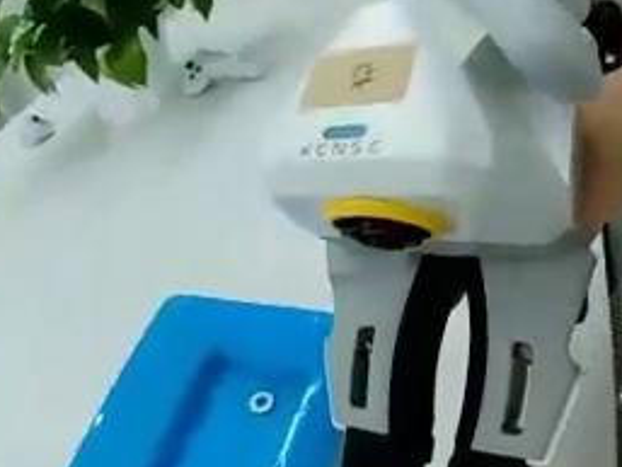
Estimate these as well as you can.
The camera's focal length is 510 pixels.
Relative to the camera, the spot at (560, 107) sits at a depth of 0.106 m.
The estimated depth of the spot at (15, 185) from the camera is 0.694 m.
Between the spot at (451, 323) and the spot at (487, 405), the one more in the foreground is the spot at (487, 405).
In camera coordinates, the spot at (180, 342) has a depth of 0.296 m.
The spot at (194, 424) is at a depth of 0.284 m.
